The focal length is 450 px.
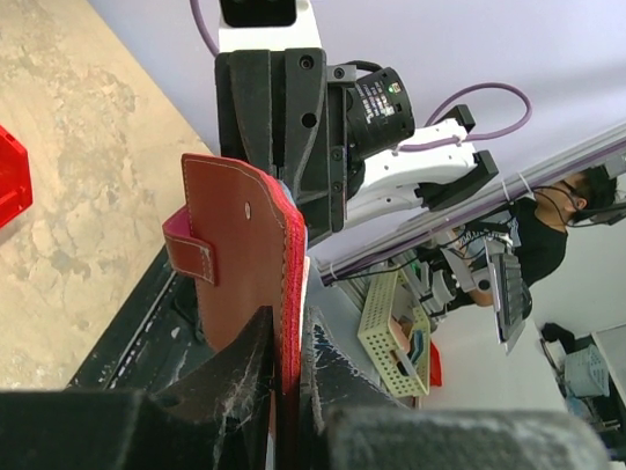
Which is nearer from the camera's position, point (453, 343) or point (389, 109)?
point (389, 109)

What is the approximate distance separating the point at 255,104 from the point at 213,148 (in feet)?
2.245

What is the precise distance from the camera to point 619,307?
2936 mm

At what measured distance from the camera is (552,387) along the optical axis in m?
2.859

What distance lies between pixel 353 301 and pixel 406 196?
56.0 centimetres

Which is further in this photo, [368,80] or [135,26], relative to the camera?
[135,26]

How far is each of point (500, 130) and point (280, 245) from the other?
793 millimetres

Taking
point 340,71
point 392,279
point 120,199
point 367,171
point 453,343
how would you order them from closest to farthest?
point 340,71
point 367,171
point 120,199
point 392,279
point 453,343

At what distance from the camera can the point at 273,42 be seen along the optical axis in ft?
0.831

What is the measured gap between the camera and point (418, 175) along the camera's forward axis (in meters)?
0.479

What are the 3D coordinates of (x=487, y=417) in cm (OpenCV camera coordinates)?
(1.3, 1.3, 3.3)

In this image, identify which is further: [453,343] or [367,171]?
[453,343]

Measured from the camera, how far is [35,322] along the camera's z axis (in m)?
0.444

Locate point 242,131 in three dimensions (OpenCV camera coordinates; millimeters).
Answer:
(-35, -51, 224)

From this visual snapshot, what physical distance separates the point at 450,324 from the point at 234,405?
383.1cm

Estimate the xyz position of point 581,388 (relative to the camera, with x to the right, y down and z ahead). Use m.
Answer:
(1.713, 0.977, 2.819)

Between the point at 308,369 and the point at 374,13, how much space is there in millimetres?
736

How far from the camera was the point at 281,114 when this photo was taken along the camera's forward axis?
233mm

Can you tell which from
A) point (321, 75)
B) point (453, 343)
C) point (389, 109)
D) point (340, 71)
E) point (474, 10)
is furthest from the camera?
point (453, 343)

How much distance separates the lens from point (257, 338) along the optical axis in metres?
0.110

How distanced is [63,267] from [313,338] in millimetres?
473

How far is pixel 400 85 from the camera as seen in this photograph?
327 millimetres

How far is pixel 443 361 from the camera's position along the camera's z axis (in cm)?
350.4
